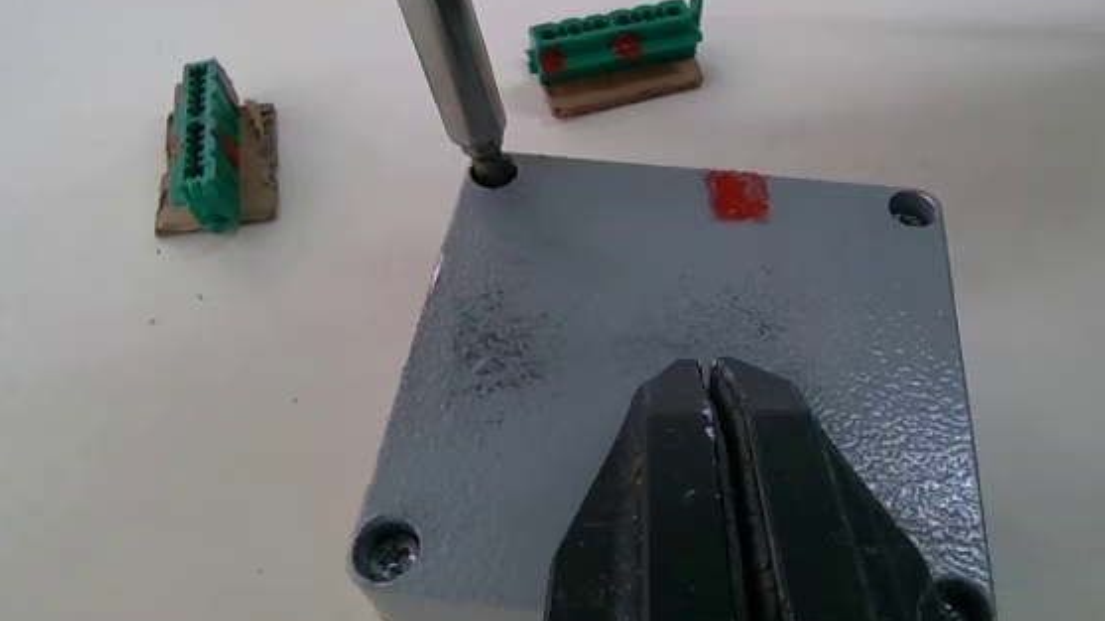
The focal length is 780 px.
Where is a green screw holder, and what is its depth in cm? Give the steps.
Pixel: (572, 48)
Edge pixels: (527, 60), (698, 23)
Span in pixels = sqrt((698 - 527)^2 + (60 - 23)^2) = 175 px
True span ≈ 4.4 cm
Depth = focal length * true span / span in pixels = 780 * 4.4 / 175 = 19.6 cm
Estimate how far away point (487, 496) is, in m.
0.090
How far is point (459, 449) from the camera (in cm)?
9.4
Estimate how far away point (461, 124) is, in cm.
11.4
